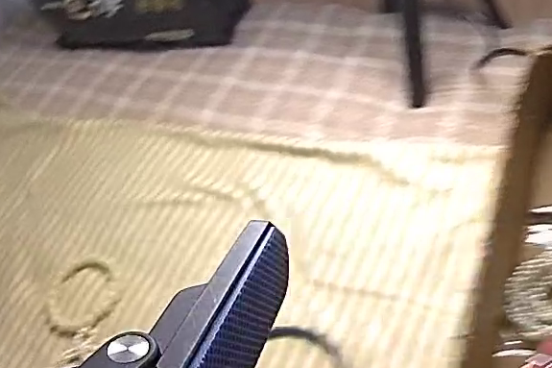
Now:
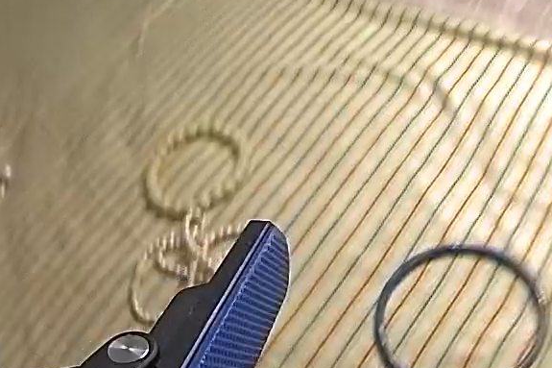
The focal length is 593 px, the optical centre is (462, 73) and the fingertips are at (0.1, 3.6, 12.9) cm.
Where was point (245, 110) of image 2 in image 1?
[114, 241]
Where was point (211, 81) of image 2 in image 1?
[88, 218]
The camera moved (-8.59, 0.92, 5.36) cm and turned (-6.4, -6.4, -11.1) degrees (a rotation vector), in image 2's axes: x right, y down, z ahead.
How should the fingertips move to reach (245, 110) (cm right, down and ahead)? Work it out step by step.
Same point in image 1: (114, 241)
Lens distortion: too large to triangulate
Estimated depth ≈ 31.3 cm
Right of the camera ≈ -12.1 cm
Down from the camera ≈ 2.1 cm
Offset = (right, down, depth) - fingertips = (-12.1, 2.1, 31.3) - (0.1, 3.6, 12.9) = (-12.2, -1.5, 18.4) cm
Between the fingers? no
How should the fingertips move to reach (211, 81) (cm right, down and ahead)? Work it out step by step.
Same point in image 1: (88, 218)
Lens distortion: too large to triangulate
Estimated depth ≈ 32.8 cm
Right of the camera ≈ -14.8 cm
Down from the camera ≈ 0.4 cm
Offset = (right, down, depth) - fingertips = (-14.8, 0.4, 32.8) - (0.1, 3.6, 12.9) = (-14.9, -3.2, 19.9) cm
Between the fingers? no
